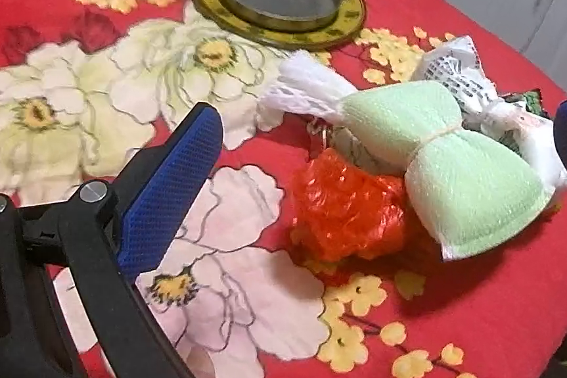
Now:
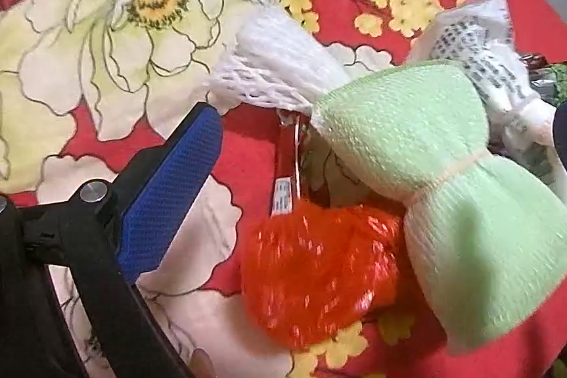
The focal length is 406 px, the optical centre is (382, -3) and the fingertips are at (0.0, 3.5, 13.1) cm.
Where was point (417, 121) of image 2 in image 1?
[408, 108]
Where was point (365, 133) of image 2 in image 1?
[371, 115]
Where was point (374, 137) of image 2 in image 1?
[378, 117]
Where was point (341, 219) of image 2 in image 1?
[357, 172]
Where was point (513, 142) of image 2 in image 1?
[487, 133]
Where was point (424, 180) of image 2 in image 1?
[415, 141]
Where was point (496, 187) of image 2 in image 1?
[468, 146]
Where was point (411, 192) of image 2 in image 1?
[407, 153]
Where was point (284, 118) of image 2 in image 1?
[314, 126]
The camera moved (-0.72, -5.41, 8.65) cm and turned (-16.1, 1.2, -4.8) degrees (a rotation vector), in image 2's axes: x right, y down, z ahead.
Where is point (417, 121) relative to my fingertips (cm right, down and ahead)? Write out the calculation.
Same point in image 1: (408, 108)
Lens distortion: small
Corrected for the turn = (408, 108) rotated by (16.1, -1.2, 4.8) degrees = (394, -7)
Parallax in y = -7 − 121 = -128 px
Pixels from centre = -7 − (-3) = -4 px
Depth = (focal length × move down − pixels from centre × move ahead) / parallax = (406 × (-5.41) − (-4) × 8.65) / (-128) = (-2196.46 − (-34.6)) / (-128) = -2161.86 / (-128) = 16.9 cm
Right of the camera ≈ 1.5 cm
Down from the camera ≈ 5.4 cm
From the fingertips = (right, down, depth) − fingertips = (1.5, 5.4, 16.9) − (0.0, 3.5, 13.1) = (1.5, 1.9, 3.8) cm
Between the fingers? no
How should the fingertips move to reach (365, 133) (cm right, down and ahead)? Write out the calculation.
Same point in image 1: (371, 115)
Lens distortion: small
Corrected for the turn = (371, 115) rotated by (16.1, -1.2, 4.8) degrees = (358, -4)
Parallax in y = -4 − 133 = -137 px
Pixels from centre = -4 − (-3) = -1 px
Depth = (focal length × move down − pixels from centre × move ahead) / parallax = (406 × (-5.41) − (-1) × 8.65) / (-137) = (-2196.46 − (-8.65)) / (-137) = -2187.81 / (-137) = 16.0 cm
Right of the camera ≈ -0.7 cm
Down from the camera ≈ 5.6 cm
From the fingertips = (right, down, depth) − fingertips = (-0.7, 5.6, 16.0) − (0.0, 3.5, 13.1) = (-0.7, 2.1, 2.9) cm
Between the fingers? no
